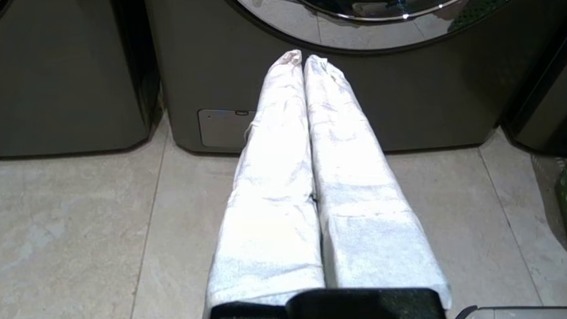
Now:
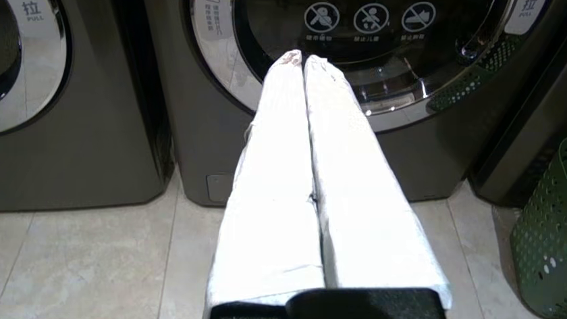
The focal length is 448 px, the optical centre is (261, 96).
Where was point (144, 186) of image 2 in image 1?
[126, 130]
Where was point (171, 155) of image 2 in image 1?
[159, 100]
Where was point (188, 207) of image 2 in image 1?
[178, 155]
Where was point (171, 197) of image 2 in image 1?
[158, 145]
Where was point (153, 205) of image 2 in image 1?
[137, 153]
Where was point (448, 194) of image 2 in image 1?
[480, 141]
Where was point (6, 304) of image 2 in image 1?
out of view
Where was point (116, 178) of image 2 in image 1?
[90, 115]
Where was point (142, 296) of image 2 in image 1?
[120, 253]
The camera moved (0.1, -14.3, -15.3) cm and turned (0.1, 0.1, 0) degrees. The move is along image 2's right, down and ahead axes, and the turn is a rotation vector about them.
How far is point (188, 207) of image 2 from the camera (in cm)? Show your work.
Match in image 1: (178, 155)
Lens distortion: small
Without the rotation = (178, 155) rotated by (-0.1, -0.1, 0) degrees = (177, 156)
Disparity in y = 156 - 207 = -51 px
Pixels from centre = 156 - 96 = 60 px
Depth = (focal length * move down - pixels from centre * move ahead) / disparity = (448 * (-14.3) - 60 * (-15.3)) / (-51) = (-6406.4 - (-918)) / (-51) = -5488.4 / (-51) = 107.6 cm
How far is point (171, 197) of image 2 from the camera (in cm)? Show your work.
Match in image 1: (158, 145)
Lens distortion: small
Without the rotation = (158, 145) rotated by (-0.1, -0.1, 0) degrees = (157, 146)
Disparity in y = 146 - 197 = -51 px
Pixels from centre = 146 - 96 = 50 px
Depth = (focal length * move down - pixels from centre * move ahead) / disparity = (448 * (-14.3) - 50 * (-15.3)) / (-51) = (-6406.4 - (-765)) / (-51) = -5641.4 / (-51) = 110.6 cm
